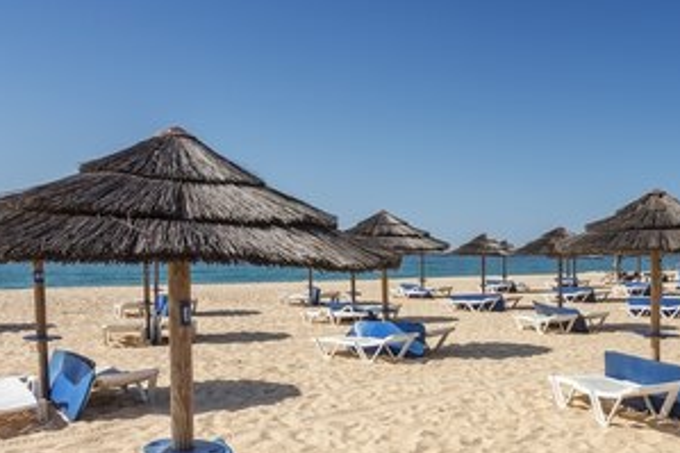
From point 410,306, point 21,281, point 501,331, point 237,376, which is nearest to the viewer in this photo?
point 237,376

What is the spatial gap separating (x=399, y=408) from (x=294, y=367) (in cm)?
325

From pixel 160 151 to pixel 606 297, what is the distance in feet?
77.1

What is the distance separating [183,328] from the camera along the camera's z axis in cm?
382

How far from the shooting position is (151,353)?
1271 centimetres

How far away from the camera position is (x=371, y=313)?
1581 cm

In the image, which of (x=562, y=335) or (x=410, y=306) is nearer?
(x=562, y=335)

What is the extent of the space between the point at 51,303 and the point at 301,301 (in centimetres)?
1036

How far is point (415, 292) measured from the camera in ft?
85.8

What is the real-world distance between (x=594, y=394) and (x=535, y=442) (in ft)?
3.12

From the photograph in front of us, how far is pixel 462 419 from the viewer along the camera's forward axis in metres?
7.10

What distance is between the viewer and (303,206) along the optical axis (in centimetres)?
413

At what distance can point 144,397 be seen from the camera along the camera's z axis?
8744 millimetres

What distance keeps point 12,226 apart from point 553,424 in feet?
17.2

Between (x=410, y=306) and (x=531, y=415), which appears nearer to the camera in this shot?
(x=531, y=415)

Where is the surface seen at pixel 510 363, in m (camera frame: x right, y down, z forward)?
(2.79, 2.26, 10.70)

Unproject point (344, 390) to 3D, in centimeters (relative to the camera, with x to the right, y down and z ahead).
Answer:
(8, 217, 891)

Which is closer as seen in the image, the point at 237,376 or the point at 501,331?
the point at 237,376

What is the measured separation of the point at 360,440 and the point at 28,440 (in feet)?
10.5

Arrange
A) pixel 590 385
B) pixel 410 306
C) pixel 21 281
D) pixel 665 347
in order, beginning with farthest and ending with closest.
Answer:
pixel 21 281, pixel 410 306, pixel 665 347, pixel 590 385

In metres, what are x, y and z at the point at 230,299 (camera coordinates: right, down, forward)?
(-3.84, 2.77, 26.06)

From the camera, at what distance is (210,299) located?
25.8 meters

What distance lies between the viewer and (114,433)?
732 centimetres
